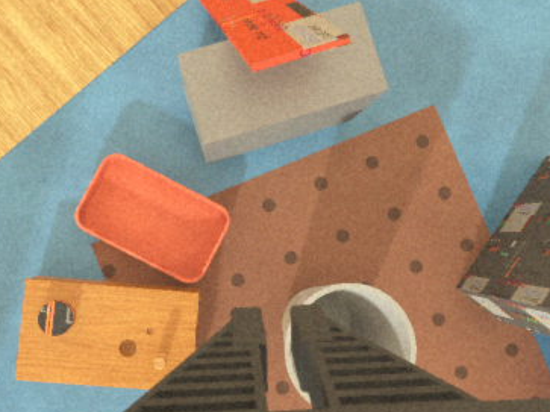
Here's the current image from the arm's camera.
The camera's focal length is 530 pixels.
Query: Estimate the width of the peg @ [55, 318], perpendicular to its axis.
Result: Approximately 2.1 cm
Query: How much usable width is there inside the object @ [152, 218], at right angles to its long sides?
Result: Approximately 5.2 cm
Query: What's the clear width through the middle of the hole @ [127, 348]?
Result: Approximately 1.1 cm
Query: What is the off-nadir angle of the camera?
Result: Approximately 8°
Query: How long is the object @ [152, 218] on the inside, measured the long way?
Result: Approximately 9.0 cm
